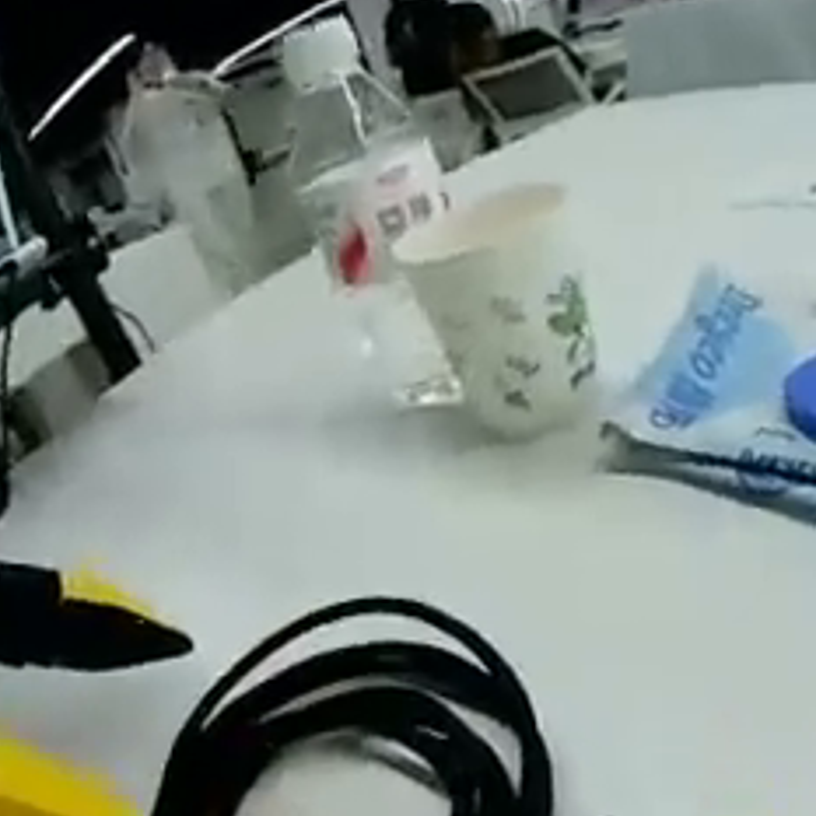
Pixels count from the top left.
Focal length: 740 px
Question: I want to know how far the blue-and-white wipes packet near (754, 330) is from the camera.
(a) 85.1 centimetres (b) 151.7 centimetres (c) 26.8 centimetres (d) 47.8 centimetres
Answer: c

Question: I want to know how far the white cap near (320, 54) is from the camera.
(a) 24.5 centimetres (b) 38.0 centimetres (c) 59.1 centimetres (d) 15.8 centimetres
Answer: a

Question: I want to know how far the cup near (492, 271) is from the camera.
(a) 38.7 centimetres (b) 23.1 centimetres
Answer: b

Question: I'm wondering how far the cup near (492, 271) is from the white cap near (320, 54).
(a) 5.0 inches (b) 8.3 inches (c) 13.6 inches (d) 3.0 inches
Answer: a

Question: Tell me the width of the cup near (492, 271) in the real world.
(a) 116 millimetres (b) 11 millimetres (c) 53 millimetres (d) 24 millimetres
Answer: c

